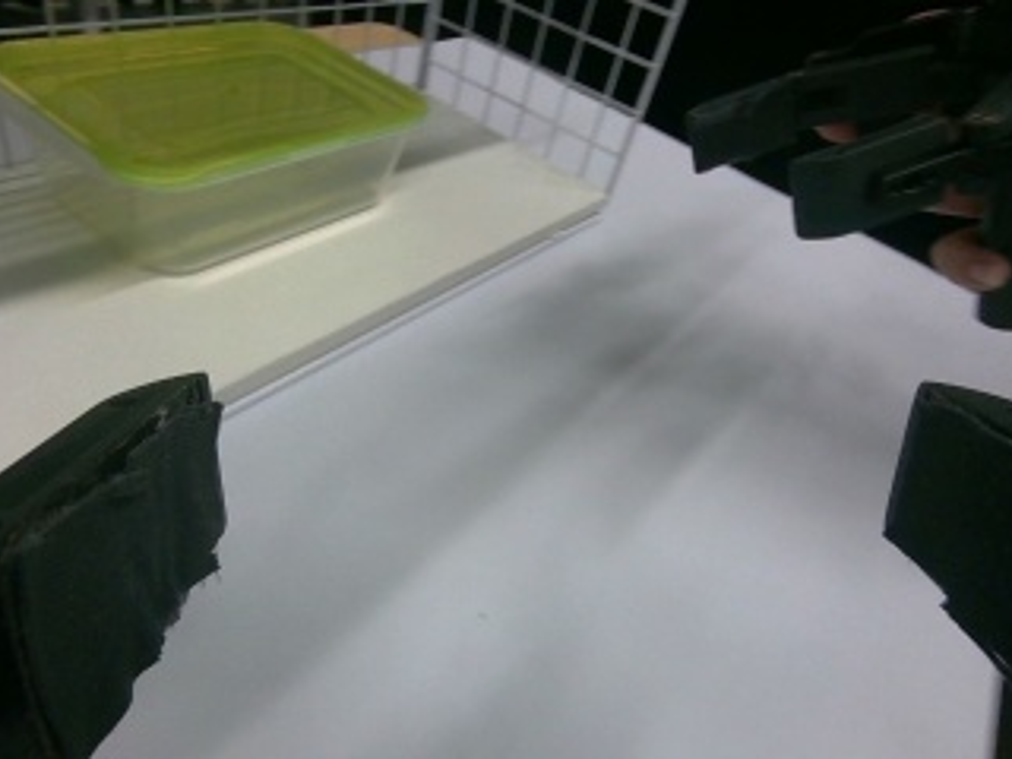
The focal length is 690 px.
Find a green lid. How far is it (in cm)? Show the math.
Location: (194, 102)
Endpoints: (47, 117), (406, 88)
Apparent size = √((406 − 47)² + (117 − 88)²) = 360 px
Actual size ≈ 14.5 cm
Depth = focal length × actual size / apparent size = 690 × 14.5 / 360 = 27.8 cm
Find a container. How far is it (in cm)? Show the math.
Location: (222, 131)
Endpoints: (43, 161), (409, 131)
Apparent size = √((409 − 43)² + (161 − 131)²) = 367 px
Actual size ≈ 14.1 cm
Depth = focal length × actual size / apparent size = 690 × 14.1 / 367 = 26.5 cm
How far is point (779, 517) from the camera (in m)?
0.27
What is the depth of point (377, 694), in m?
0.18
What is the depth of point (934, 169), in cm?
18.4
